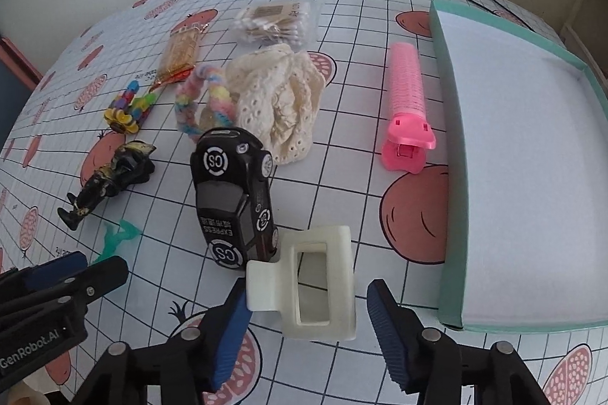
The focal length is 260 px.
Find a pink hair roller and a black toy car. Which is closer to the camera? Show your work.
Pink hair roller: at (410, 136), depth ≈ 12.7 cm
Black toy car: at (231, 165), depth ≈ 10.0 cm
Compare the depths: 10.0 < 12.7
Answer: black toy car
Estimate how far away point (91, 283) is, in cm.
10.2
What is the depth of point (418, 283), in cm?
13.3
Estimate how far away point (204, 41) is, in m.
0.234
